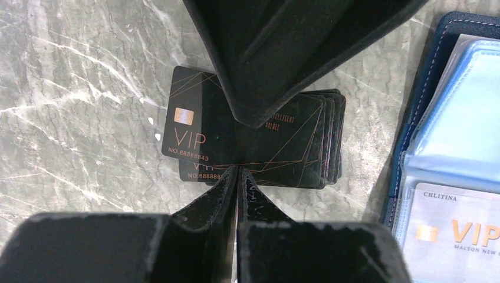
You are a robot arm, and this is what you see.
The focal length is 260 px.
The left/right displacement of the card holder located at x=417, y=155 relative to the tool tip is 9.9 cm right.
